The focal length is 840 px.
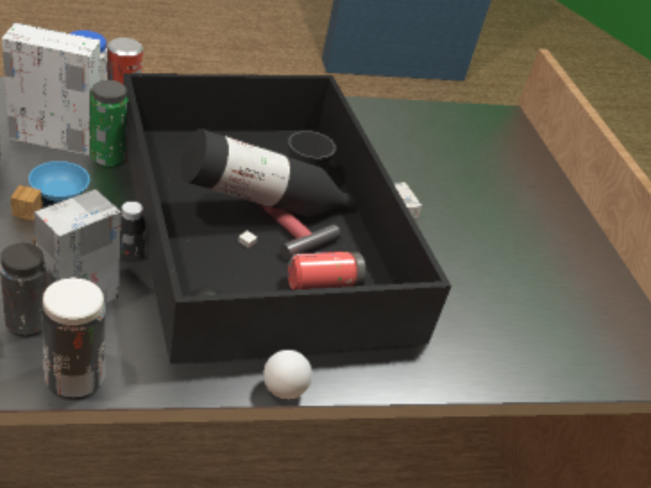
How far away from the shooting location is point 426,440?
197.4 cm

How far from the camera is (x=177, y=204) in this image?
56.93 inches

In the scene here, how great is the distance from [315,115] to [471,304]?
1.738 ft

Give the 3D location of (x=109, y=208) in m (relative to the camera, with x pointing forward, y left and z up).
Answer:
(1.148, 0.297, 0.049)

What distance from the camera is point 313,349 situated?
48.57 inches

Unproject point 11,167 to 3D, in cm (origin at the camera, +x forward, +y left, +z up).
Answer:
(144.6, 54.7, 13.5)

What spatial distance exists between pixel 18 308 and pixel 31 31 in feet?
1.796

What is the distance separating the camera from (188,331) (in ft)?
3.726

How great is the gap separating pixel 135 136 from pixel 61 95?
0.513 feet

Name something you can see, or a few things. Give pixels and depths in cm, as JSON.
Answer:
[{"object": "box", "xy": [81, 242], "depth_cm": 112.2}, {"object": "bowl", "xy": [59, 179], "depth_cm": 143.5}, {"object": "jar", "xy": [74, 336], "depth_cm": 101.2}]

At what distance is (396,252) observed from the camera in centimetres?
137.9

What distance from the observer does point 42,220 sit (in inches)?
43.51

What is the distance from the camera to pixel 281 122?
167.8 cm

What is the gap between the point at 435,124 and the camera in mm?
1828
